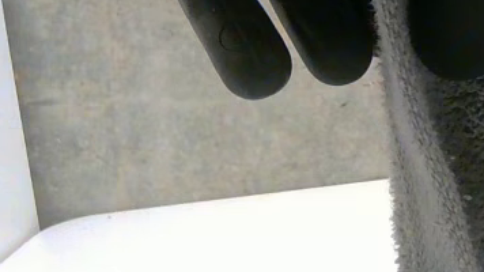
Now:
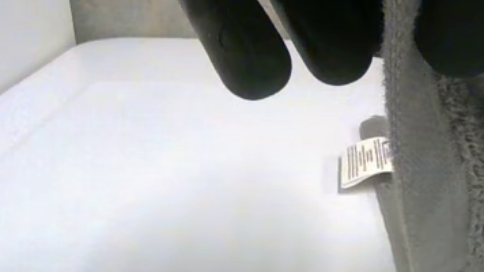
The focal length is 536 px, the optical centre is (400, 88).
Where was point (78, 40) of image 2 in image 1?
[42, 225]
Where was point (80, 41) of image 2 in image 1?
[45, 226]
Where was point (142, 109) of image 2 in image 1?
out of view
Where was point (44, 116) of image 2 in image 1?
out of view
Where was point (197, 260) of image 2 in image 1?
out of view
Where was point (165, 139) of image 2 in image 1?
out of view
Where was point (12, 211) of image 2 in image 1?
out of view
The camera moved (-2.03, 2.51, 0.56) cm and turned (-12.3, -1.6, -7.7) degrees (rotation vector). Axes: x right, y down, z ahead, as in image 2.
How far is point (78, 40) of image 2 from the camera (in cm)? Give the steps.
Match in image 1: (42, 225)
Lens distortion: too large to triangulate
Estimated depth ≈ 62.9 cm
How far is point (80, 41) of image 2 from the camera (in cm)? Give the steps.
Match in image 1: (45, 226)
Lens distortion: too large to triangulate
Estimated depth ≈ 62.9 cm
